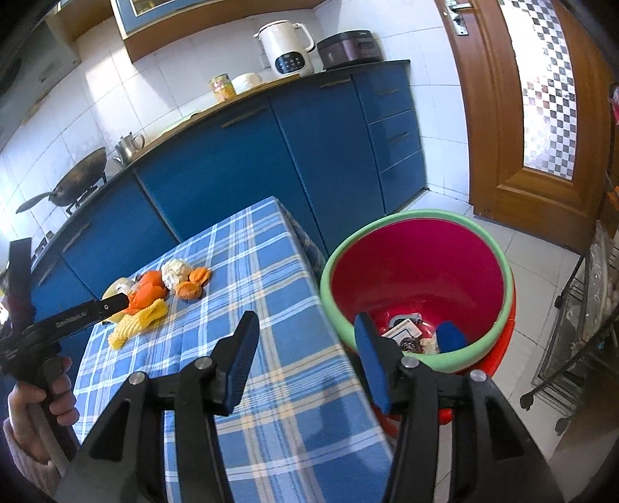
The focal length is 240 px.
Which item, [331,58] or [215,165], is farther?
[331,58]

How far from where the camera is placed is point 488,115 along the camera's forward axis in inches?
23.66

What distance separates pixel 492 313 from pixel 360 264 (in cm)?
21.3

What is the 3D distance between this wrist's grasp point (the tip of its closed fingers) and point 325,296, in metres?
0.132

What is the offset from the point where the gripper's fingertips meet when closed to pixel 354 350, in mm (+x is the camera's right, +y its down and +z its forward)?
(43, 52, 78)

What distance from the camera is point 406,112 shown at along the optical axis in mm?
949

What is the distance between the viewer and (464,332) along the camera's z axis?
12.84 inches

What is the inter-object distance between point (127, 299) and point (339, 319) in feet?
0.782

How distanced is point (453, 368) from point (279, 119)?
0.787m

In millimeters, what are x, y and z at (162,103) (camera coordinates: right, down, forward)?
(-699, -733, 802)

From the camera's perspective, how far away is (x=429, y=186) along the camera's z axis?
1.248m

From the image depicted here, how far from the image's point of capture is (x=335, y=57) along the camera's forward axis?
2.853 feet

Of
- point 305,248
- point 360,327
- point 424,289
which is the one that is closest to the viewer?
point 360,327

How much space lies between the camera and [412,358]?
77 millimetres

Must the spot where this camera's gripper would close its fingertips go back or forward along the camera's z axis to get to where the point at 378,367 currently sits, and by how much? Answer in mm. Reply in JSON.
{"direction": "back", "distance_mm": 51}

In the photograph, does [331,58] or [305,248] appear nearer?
[305,248]

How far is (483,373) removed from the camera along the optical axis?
2.45 inches

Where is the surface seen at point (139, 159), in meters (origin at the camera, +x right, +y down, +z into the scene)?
(-0.475, -0.273, 0.506)

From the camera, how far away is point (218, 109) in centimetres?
56.1

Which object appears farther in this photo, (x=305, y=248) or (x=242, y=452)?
(x=305, y=248)

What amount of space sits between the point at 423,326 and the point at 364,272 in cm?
19.6

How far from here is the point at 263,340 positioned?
23.5 cm

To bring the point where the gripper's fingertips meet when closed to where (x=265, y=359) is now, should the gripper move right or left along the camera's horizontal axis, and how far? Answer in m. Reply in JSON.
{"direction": "left", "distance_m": 0.043}

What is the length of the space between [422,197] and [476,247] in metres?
1.091

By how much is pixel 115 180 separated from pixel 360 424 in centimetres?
76.6

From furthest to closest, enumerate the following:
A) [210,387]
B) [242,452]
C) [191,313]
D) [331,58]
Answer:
[331,58], [191,313], [242,452], [210,387]

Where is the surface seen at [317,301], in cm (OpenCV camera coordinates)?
(1.0, 4.9, 25.2)
